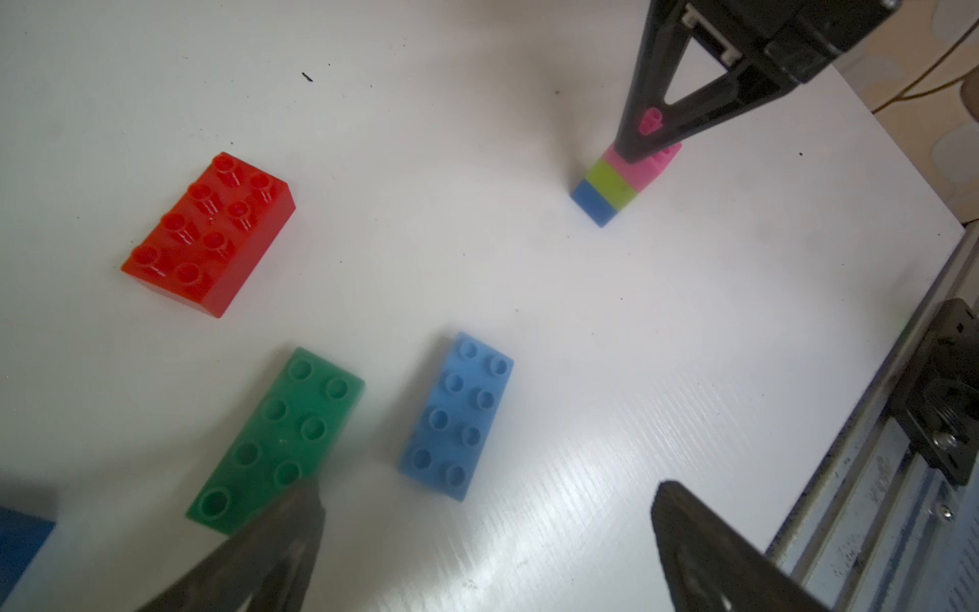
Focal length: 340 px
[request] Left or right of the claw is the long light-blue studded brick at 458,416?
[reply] Left.
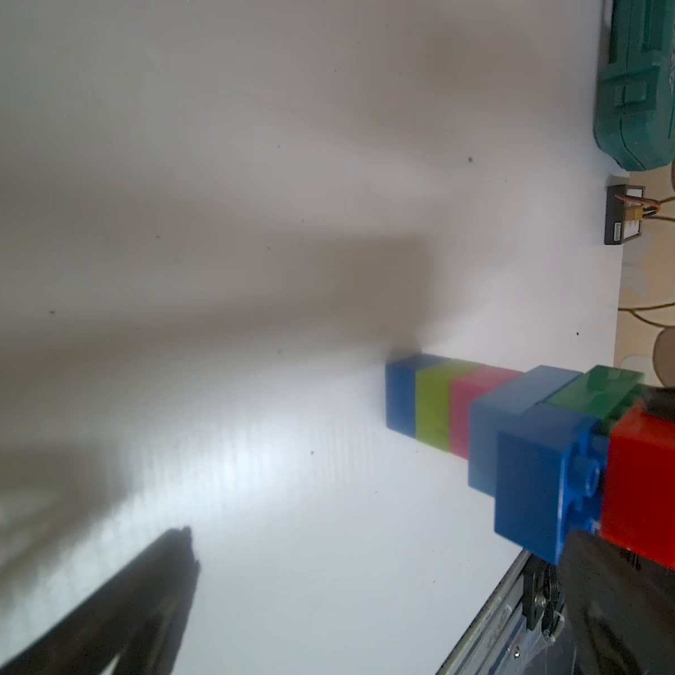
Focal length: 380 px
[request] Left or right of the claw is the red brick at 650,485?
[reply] Right.
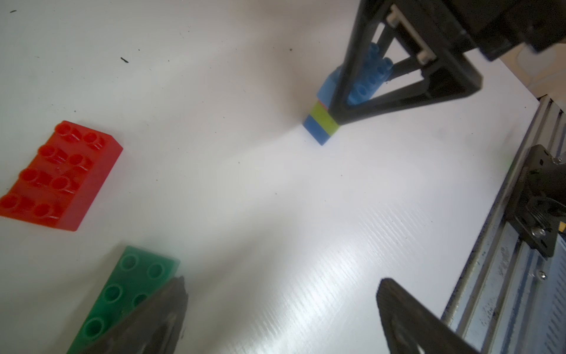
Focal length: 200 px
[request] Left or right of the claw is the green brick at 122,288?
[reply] Left.
